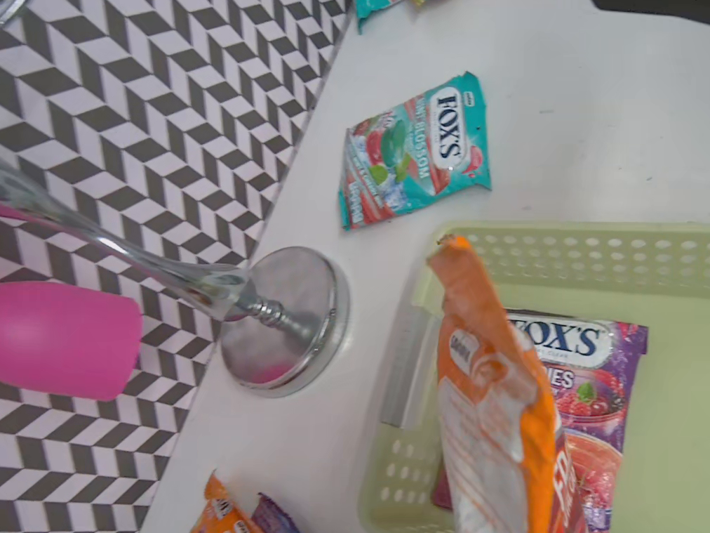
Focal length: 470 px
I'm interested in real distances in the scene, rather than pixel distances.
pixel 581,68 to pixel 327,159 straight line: 28.7 centimeters
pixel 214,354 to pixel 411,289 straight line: 24.5 centimeters
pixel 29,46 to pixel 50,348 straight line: 22.8 centimeters
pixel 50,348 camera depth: 38.6 centimeters
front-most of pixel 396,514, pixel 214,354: Pixel 396,514
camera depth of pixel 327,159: 57.7 centimeters
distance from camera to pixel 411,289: 44.0 centimeters
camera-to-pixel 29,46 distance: 45.7 centimeters
